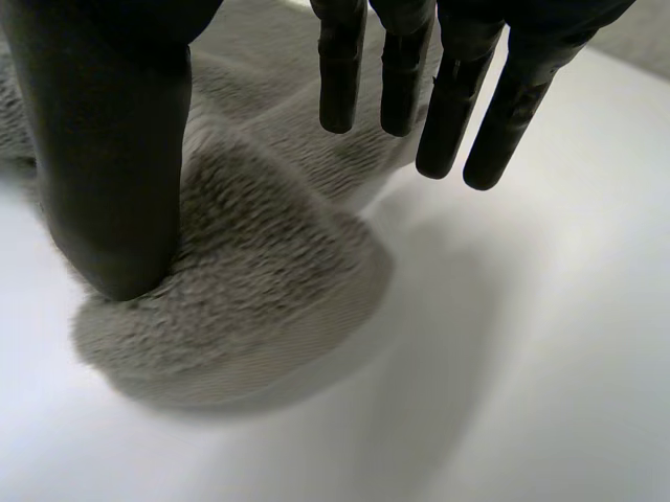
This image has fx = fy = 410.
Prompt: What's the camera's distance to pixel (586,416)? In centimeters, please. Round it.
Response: Pixel (586,416) sits about 16 centimeters away.

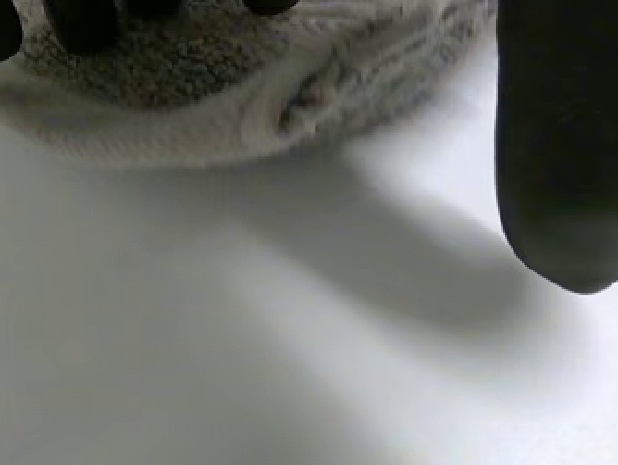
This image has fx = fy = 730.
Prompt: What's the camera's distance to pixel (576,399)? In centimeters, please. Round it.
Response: Pixel (576,399) sits about 15 centimeters away.

